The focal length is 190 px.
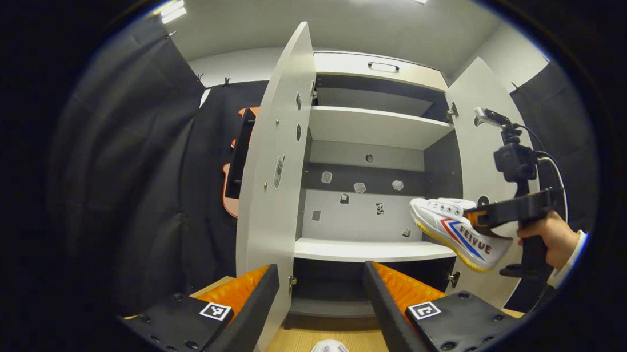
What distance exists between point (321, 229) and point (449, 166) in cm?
56.8

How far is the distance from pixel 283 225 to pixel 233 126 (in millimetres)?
916

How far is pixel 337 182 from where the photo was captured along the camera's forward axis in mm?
747

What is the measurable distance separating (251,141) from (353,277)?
71.5cm

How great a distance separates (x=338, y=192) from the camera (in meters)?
0.739

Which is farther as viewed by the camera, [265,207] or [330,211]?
[330,211]

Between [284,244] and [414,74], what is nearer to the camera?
[284,244]

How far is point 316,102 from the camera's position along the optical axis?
0.697 meters

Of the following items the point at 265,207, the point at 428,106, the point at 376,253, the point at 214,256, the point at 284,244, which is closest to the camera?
the point at 265,207

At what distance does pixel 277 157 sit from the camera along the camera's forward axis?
0.266 metres

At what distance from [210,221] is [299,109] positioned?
862 mm

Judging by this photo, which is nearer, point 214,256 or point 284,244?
point 284,244

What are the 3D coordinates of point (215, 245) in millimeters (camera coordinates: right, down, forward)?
(-558, 439, 858)

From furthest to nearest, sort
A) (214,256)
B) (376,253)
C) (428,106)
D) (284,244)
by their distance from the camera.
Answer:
(214,256), (428,106), (376,253), (284,244)

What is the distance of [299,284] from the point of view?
1.849ft

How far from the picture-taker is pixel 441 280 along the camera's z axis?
39.7 cm

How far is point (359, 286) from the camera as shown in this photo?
558 millimetres

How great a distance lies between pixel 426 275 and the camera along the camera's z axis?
50.8 cm

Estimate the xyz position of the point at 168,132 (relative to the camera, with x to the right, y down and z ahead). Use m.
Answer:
(-0.765, -0.271, 0.711)

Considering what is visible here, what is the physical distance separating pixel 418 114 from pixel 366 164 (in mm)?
381

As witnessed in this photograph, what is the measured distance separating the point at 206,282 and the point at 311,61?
127.8 centimetres

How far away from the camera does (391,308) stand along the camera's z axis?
0.221 feet

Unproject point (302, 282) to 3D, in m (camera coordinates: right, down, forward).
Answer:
(-0.048, 0.456, 0.584)
